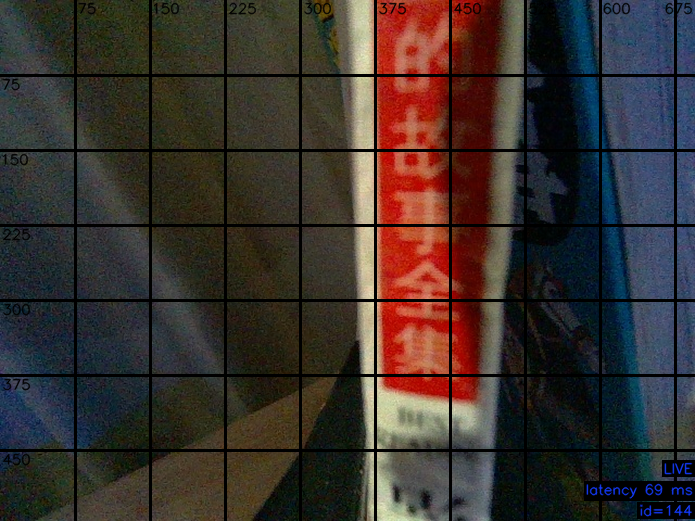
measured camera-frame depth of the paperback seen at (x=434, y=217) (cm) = 5.9
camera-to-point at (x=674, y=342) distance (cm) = 9.3
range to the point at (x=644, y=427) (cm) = 9.7
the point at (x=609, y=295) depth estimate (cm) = 8.7
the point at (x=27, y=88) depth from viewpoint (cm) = 30.8
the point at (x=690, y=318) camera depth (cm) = 9.2
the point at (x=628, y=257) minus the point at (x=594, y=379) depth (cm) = -2.0
